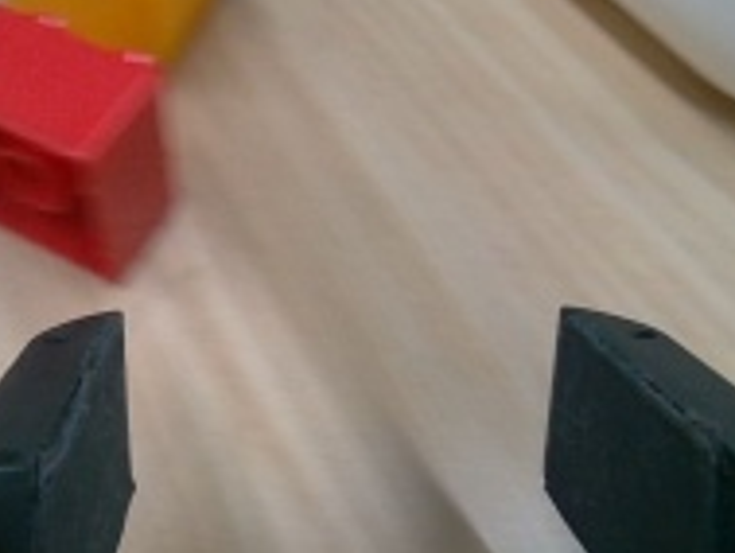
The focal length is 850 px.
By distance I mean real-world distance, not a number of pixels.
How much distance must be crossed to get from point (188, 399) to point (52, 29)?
0.06 m

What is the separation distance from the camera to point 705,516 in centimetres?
7.1

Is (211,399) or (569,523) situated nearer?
(569,523)

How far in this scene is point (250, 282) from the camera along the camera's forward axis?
0.456 feet

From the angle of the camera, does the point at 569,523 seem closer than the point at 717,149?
Yes

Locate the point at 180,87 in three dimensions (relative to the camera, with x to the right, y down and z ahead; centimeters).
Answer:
(-3.6, -3.6, 16.0)

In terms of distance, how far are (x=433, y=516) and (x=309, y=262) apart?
46 mm

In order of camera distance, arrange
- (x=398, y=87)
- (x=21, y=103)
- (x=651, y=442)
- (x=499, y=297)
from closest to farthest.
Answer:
(x=651, y=442), (x=21, y=103), (x=499, y=297), (x=398, y=87)

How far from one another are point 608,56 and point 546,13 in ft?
0.05

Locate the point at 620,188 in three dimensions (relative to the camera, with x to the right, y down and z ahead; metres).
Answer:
(0.045, -0.016, 0.159)

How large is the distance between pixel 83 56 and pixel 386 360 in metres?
0.07

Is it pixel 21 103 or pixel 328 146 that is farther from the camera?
pixel 328 146

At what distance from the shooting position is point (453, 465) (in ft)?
0.42

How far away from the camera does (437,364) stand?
136mm

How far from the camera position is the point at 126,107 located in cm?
11.9

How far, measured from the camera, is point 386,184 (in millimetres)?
153

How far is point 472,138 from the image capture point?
161 millimetres

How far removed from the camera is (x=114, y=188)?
0.404 ft

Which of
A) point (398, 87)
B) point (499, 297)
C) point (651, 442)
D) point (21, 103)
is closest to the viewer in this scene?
point (651, 442)

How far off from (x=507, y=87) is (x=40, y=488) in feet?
0.42

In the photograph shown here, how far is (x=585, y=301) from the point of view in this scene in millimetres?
145

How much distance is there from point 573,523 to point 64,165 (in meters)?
0.08

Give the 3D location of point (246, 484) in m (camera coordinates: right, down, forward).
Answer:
(-0.018, 0.030, 0.121)
